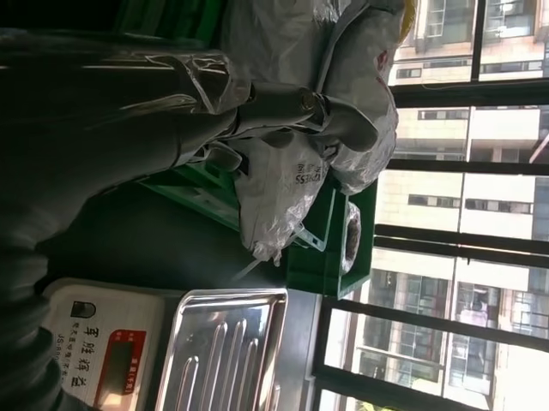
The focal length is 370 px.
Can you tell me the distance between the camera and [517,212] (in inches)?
77.98

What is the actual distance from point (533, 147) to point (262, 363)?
89.40 inches

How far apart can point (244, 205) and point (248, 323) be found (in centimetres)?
16.6

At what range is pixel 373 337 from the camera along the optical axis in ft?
7.106

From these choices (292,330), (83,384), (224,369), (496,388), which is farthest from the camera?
(496,388)

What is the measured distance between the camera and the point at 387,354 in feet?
6.919

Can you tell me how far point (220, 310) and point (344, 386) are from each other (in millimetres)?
2092

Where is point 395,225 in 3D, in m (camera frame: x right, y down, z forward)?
(0.752, 0.125, 2.292)

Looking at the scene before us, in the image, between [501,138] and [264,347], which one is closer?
[264,347]

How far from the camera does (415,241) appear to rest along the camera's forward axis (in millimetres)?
2186

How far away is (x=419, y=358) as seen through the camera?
6.647ft

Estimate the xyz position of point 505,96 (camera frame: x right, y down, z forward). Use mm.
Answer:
(1341, -635, 2095)

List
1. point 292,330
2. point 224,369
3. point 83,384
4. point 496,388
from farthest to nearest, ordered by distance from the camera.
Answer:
1. point 496,388
2. point 292,330
3. point 224,369
4. point 83,384

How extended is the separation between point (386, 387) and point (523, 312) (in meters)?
0.824

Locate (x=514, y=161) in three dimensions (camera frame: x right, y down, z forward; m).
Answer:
(1.383, -0.255, 2.087)

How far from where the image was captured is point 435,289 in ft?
6.794

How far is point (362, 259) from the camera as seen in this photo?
0.767 metres

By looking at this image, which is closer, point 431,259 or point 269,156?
point 269,156

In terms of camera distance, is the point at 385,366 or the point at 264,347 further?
the point at 385,366

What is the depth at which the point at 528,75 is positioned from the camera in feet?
6.437

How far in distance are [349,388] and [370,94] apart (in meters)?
2.193

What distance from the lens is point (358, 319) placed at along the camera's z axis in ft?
7.314

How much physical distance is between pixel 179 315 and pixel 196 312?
0.086ft
